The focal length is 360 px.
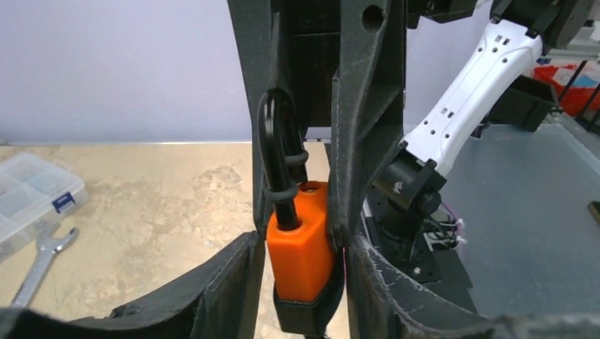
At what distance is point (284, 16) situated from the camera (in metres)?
0.14

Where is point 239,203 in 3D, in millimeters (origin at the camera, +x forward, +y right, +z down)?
(597, -98, 57)

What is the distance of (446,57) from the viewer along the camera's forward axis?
69.3cm

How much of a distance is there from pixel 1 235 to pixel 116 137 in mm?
309

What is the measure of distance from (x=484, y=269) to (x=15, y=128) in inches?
34.73

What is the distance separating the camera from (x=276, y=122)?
108 millimetres

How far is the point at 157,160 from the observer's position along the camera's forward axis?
672 mm

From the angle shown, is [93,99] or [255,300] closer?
[255,300]

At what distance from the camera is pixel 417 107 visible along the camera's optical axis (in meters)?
0.77

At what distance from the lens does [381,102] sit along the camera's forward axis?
0.15m

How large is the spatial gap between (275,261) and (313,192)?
29 mm

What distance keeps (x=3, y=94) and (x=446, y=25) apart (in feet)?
2.67

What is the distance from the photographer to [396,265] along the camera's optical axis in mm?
502

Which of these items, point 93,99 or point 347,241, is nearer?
point 347,241

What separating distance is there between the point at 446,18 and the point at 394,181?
23.6cm

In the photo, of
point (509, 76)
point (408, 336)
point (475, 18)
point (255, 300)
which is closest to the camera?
point (408, 336)

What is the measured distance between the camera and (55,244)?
51.2cm

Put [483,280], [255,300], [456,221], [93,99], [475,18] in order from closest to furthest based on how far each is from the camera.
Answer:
[255,300] < [483,280] < [456,221] < [475,18] < [93,99]

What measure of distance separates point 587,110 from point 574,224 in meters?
2.01

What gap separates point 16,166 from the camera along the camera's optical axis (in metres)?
0.58

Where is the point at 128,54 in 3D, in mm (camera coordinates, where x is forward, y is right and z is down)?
(647, -297, -199)

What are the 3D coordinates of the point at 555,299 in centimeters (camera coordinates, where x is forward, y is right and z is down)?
(47.2, 36.0, 18.4)
